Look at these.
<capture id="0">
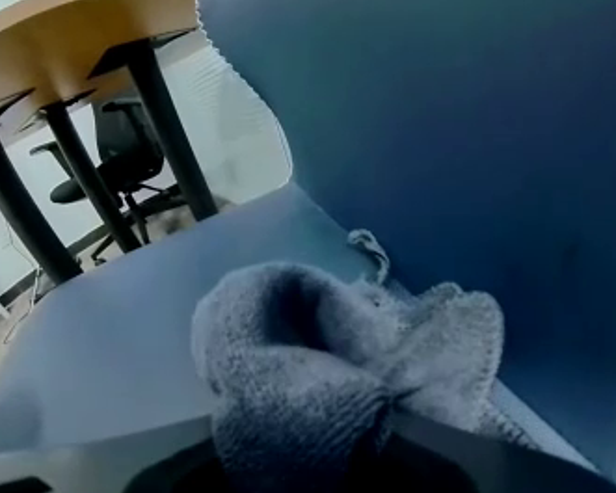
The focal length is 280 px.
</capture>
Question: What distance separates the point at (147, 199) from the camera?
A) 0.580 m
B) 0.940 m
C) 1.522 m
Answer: C)

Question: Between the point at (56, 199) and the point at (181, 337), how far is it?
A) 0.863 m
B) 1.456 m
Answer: B)

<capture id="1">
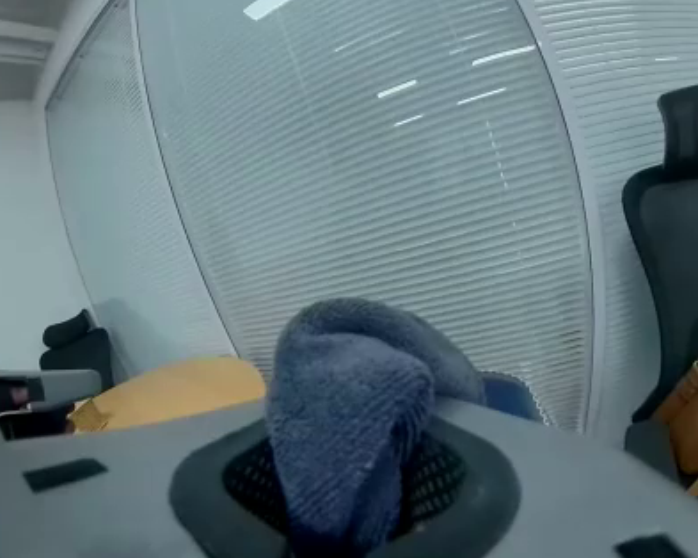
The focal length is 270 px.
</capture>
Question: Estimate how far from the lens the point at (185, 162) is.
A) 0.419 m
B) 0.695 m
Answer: B)

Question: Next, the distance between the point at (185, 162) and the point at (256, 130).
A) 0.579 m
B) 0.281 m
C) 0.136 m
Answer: B)

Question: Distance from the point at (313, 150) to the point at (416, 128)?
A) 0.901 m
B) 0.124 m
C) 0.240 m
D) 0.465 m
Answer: C)

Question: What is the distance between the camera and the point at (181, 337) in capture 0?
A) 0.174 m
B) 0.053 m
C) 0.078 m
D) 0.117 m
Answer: A)

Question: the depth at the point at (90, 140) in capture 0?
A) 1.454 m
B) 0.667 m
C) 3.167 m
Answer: A)

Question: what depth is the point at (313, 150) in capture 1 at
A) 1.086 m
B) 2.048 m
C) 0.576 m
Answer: C)

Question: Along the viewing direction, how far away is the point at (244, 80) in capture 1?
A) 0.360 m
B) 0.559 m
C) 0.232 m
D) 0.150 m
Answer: B)

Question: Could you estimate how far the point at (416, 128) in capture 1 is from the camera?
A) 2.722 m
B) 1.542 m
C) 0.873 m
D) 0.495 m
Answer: D)

